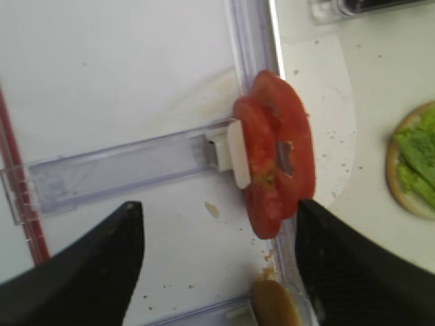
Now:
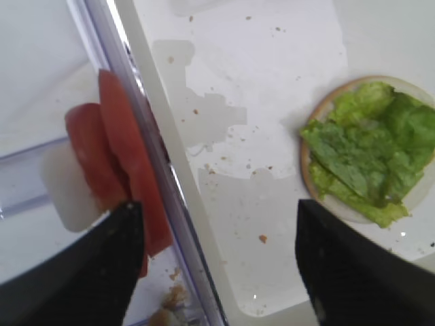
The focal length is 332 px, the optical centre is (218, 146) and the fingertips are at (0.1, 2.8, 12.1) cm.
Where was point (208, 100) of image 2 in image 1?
[319, 106]
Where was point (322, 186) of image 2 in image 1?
[408, 184]
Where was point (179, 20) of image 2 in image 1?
[308, 42]
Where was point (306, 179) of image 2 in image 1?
[392, 179]
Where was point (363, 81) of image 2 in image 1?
out of view
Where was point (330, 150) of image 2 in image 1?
[418, 153]
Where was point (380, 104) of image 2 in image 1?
out of view
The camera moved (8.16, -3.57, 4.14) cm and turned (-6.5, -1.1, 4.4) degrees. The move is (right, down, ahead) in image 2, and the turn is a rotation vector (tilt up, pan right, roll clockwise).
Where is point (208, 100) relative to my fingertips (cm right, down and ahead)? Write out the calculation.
Match in image 1: (319, 106)
Lens distortion: small
With the camera's turn undone = (319, 106) rotated by (6.5, 1.1, -4.4) degrees = (323, 59)
Disparity in x = 323 - 208 = 115 px
Pixels from centre = 323 - 218 = 105 px
Depth = (focal length * move right - pixels from centre * move ahead) / disparity = (332 * 8.16 - 105 * 4.14) / 115 = (2709.12 - 434.7) / 115 = 2274.42 / 115 = 19.8 cm
Right of the camera = (x - centre x) * depth / focal length = (208 - 218) * 19.8 / 332 = -0.6 cm
Down from the camera = (y - centre y) * depth / focal length = (100 - 146) * 19.8 / 332 = -2.7 cm
Offset = (right, down, depth) - fingertips = (-0.6, -2.7, 19.8) - (0.1, 2.8, 12.1) = (-0.7, -5.5, 7.7) cm
Between the fingers? no
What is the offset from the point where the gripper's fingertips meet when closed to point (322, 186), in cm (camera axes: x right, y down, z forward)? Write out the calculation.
Match in image 1: (408, 184)
Lens distortion: small
With the camera's turn undone = (408, 184) rotated by (6.5, 1.1, -4.4) degrees = (417, 131)
Disparity in x = 417 - 322 = 95 px
Pixels from centre = 417 - 218 = 199 px
Depth = (focal length * move right - pixels from centre * move ahead) / disparity = (332 * 8.16 - 199 * 4.14) / 95 = (2709.12 - 823.86) / 95 = 1885.26 / 95 = 19.8 cm
Right of the camera = (x - centre x) * depth / focal length = (322 - 218) * 19.8 / 332 = 6.2 cm
Down from the camera = (y - centre y) * depth / focal length = (186 - 146) * 19.8 / 332 = 2.4 cm
Offset = (right, down, depth) - fingertips = (6.2, 2.4, 19.8) - (0.1, 2.8, 12.1) = (6.1, -0.4, 7.7) cm
Between the fingers? no
